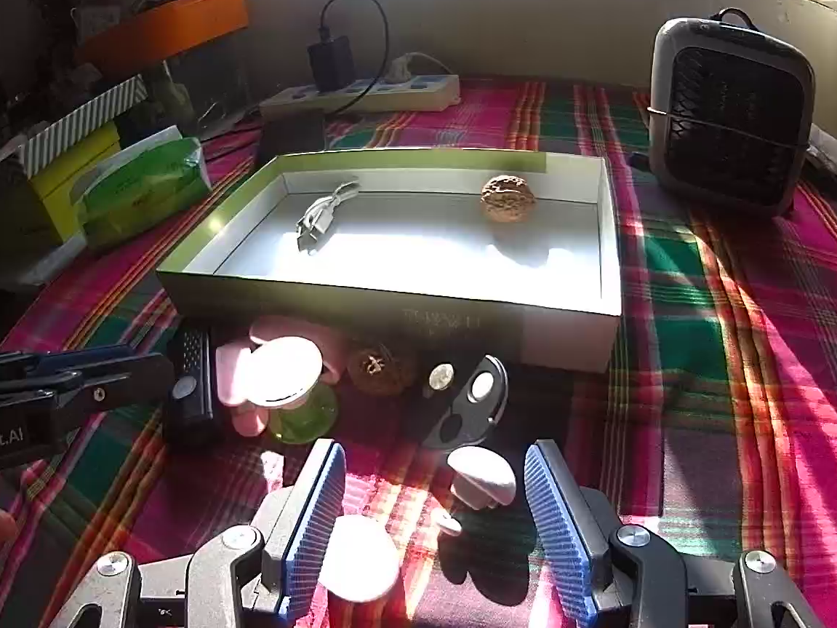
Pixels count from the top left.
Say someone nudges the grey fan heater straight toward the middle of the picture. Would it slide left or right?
left
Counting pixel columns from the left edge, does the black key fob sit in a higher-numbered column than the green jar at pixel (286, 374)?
yes
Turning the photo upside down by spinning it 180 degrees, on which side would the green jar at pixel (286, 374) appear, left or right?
right
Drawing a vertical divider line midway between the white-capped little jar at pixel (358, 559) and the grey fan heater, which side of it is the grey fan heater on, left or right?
right
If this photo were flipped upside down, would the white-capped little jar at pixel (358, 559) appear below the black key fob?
no
